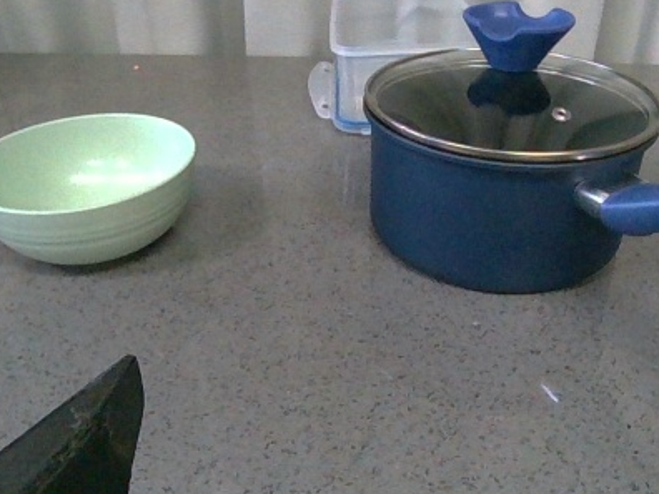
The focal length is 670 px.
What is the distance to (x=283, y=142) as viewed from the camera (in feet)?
1.814

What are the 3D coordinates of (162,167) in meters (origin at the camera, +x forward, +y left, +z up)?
(0.452, 0.113, 0.054)

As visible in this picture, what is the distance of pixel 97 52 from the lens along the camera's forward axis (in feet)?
2.598

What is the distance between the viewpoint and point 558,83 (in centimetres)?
39.2

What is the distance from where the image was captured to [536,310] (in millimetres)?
359

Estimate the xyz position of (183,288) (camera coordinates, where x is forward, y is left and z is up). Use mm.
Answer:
(383, 83, -24)

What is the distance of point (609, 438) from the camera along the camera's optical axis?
0.286 m

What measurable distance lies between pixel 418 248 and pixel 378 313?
4.7cm

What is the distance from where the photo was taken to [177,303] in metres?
0.372

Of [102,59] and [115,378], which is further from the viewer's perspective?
[102,59]

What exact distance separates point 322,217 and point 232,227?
60 mm

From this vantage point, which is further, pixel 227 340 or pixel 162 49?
pixel 162 49

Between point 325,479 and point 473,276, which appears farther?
point 473,276

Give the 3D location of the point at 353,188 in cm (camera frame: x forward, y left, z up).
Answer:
(48.1, -1.8, 4.3)

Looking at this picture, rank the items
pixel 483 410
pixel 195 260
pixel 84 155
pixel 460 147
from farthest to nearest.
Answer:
pixel 84 155
pixel 195 260
pixel 460 147
pixel 483 410

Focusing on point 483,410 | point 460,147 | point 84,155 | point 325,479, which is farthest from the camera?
point 84,155

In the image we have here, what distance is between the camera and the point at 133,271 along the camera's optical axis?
0.397m

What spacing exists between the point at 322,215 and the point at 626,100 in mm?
202

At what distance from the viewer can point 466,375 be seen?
320mm

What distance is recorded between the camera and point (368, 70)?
0.531m

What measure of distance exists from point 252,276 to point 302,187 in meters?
0.115

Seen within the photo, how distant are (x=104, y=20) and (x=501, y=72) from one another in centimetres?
56.5

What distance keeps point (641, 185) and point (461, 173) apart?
0.086 meters
